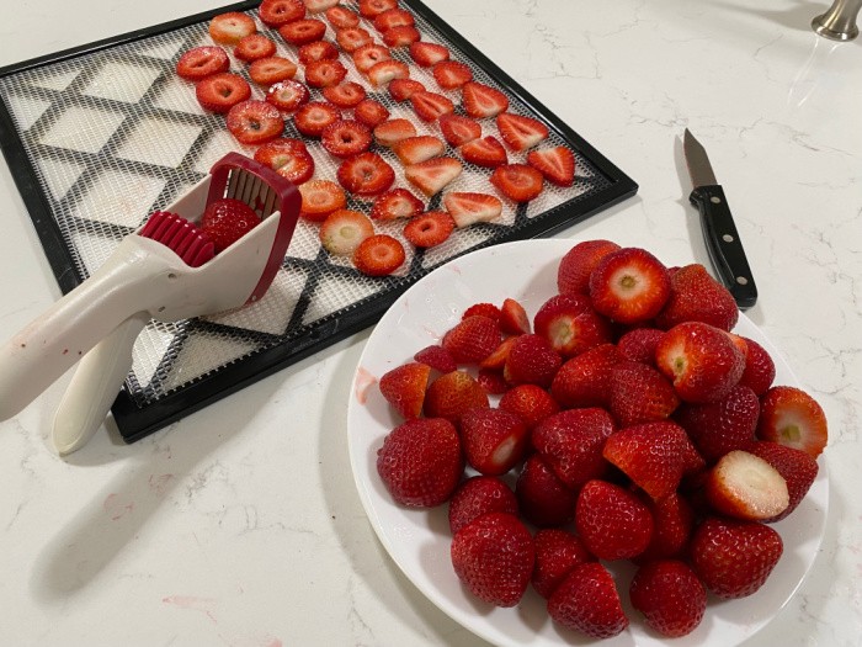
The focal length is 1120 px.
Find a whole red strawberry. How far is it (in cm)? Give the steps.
Position in the image: (650, 456)
Edges: (607, 440), (685, 468)
Apparent span = √((685 - 607)² + (468 - 440)²) = 83 px
Real span ≈ 4.1 cm
Depth = focal length · real span / apparent span = 1120 · 4.1 / 83 = 55.3 cm
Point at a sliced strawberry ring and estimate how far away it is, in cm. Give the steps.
Position in the image: (287, 159)
Edges: (260, 147), (313, 171)
Apparent span = √((313 - 260)² + (171 - 147)²) = 58 px
Real span ≈ 4.1 cm
Depth = focal length · real span / apparent span = 1120 · 4.1 / 58 = 79.2 cm
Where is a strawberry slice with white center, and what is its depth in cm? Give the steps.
Position in the image: (472, 207)
Edges: (443, 203), (501, 208)
Apparent span = √((501 - 443)² + (208 - 203)²) = 58 px
Real span ≈ 4.0 cm
Depth = focal length · real span / apparent span = 1120 · 4.0 / 58 = 77.2 cm
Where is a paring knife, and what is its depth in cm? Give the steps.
Position in the image: (718, 226)
Edges: (686, 128), (748, 307)
Apparent span = √((748 - 686)² + (307 - 128)²) = 189 px
Real span ≈ 13.0 cm
Depth = focal length · real span / apparent span = 1120 · 13.0 / 189 = 77.0 cm
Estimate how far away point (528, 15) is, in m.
0.99
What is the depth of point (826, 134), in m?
0.89
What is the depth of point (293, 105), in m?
0.83
